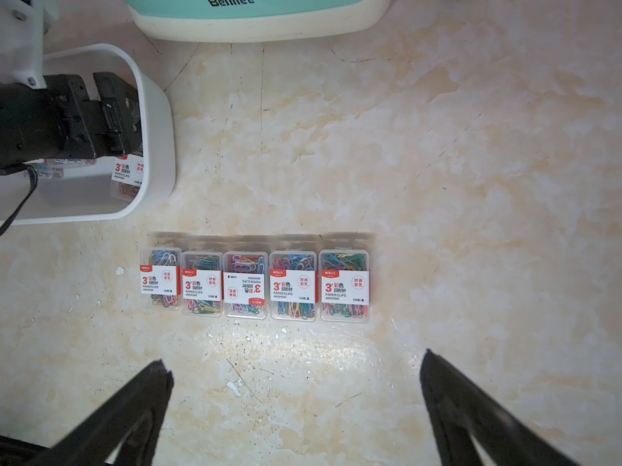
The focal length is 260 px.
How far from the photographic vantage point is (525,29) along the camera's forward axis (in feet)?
0.839

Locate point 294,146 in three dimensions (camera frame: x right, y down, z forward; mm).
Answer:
(-20, -92, 293)

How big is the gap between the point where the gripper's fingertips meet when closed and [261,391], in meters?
0.267

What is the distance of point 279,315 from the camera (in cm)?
28.7

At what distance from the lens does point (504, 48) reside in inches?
10.21

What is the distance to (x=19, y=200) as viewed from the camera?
1.029 ft

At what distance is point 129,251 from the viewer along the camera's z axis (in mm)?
329

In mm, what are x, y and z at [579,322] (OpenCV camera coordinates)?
(257, 80, 270)

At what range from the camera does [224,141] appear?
0.303 m

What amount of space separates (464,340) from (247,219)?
26.5 centimetres

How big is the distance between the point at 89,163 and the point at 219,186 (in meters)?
0.181

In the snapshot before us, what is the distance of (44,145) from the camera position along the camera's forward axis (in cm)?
20.4

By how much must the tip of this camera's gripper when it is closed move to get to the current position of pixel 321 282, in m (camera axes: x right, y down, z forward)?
(0.016, 0.001, 0.183)

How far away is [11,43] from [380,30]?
324 millimetres

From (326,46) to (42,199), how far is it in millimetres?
415

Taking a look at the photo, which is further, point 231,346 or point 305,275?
point 231,346

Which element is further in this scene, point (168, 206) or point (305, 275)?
point (168, 206)

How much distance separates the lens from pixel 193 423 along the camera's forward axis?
0.337 meters

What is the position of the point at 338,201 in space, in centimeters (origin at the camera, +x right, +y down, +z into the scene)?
(2.9, -3.3, 29.1)

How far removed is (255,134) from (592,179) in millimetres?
334

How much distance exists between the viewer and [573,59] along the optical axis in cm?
25.3

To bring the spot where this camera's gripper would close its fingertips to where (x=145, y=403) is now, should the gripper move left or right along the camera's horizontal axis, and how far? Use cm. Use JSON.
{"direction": "left", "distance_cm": 4.6}

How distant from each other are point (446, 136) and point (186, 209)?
30.2cm

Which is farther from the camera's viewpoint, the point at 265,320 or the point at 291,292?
the point at 265,320

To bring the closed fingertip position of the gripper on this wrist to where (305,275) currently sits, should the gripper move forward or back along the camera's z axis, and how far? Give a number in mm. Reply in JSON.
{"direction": "forward", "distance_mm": 179}
